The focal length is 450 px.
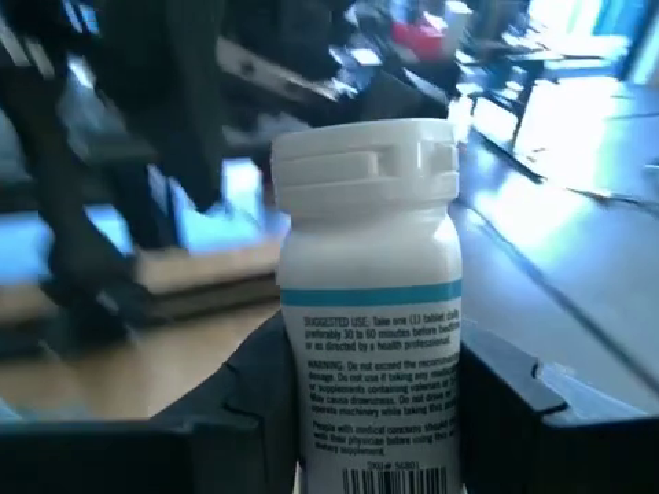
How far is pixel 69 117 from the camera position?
1.539ft

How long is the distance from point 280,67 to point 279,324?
0.14m

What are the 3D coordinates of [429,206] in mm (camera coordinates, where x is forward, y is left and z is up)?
(82, -18, 7)

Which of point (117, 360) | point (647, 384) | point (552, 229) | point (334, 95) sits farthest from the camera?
point (552, 229)

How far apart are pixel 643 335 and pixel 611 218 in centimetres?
99.0

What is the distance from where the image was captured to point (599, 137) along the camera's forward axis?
348.0cm

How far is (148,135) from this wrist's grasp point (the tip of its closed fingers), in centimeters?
10.6

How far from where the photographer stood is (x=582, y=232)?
2458 mm

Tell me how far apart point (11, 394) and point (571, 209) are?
111.98 inches

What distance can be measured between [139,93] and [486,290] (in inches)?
81.36

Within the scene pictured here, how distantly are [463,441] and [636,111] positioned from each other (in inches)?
187.92

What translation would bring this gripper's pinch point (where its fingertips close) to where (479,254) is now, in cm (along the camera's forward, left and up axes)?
(216.2, -75.7, -1.9)

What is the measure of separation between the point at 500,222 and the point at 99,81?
2587mm

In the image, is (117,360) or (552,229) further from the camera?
(552,229)

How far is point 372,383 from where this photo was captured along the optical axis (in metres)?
0.08

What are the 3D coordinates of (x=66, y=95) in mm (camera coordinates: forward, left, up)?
(450, 267, 154)

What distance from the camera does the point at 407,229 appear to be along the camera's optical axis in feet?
0.26

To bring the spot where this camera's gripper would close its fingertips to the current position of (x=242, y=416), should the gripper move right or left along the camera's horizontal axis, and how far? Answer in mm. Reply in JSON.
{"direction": "left", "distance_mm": 22}

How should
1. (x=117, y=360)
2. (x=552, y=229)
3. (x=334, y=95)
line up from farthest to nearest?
1. (x=552, y=229)
2. (x=117, y=360)
3. (x=334, y=95)

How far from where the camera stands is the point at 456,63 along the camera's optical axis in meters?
2.50

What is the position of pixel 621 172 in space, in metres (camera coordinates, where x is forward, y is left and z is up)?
(3.014, -1.996, 0.513)

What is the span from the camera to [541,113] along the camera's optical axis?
3.70 meters

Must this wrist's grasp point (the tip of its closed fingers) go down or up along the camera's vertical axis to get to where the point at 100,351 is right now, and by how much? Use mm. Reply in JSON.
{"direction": "down", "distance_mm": 129}

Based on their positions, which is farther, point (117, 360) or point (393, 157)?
point (117, 360)

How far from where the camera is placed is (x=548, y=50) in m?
2.74

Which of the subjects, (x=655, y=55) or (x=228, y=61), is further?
(x=655, y=55)

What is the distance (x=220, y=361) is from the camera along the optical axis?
624mm
